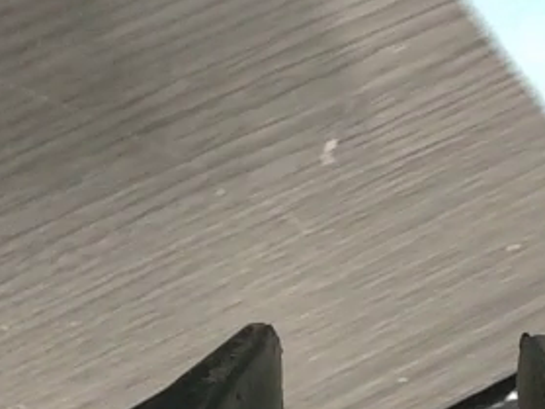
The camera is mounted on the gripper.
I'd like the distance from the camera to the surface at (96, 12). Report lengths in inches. 6.3
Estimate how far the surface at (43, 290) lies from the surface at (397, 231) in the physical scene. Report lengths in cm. 8.5
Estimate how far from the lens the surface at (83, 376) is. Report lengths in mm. 208
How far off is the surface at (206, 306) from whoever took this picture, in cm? 20.8
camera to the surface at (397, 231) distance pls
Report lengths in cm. 21.5
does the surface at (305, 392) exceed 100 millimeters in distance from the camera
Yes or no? Yes
